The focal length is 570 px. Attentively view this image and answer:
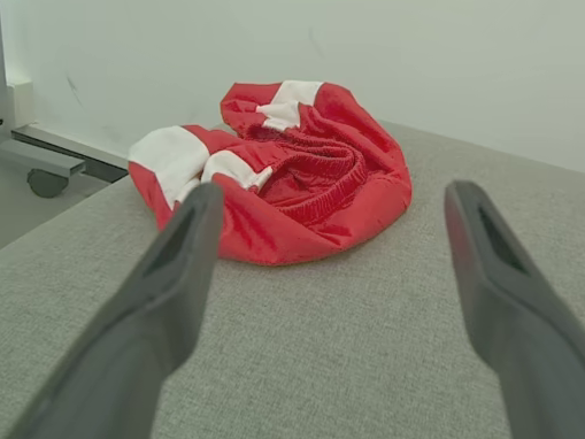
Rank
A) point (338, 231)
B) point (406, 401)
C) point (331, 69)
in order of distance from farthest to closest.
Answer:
point (331, 69) → point (338, 231) → point (406, 401)

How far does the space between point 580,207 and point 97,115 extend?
852mm

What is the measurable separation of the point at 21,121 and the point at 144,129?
28.5 cm

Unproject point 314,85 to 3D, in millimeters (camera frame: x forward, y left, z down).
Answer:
(493, -19, -118)

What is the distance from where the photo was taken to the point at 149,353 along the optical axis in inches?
3.14

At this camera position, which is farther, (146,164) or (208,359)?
(146,164)

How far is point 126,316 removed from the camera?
0.08 metres

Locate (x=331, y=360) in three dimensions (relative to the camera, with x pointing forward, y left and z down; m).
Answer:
(0.293, -0.020, 0.068)

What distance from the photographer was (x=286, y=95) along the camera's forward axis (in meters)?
0.49

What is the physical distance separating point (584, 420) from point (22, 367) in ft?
0.92

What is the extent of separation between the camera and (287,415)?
268mm

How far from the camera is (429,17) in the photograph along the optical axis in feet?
2.40

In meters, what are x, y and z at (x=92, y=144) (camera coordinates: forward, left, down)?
(1.067, 0.369, -0.141)

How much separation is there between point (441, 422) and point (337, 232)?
0.412 feet

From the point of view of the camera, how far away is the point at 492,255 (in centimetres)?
8.5

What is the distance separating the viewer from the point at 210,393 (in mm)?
277

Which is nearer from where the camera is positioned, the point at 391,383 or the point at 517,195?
the point at 391,383

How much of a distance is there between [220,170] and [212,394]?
0.15m

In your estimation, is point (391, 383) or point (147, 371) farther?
point (391, 383)

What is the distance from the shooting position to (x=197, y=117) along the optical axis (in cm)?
94.7

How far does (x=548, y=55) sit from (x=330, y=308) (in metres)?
0.55

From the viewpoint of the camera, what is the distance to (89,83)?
1.01 m

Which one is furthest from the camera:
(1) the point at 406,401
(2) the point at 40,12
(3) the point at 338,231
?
(2) the point at 40,12
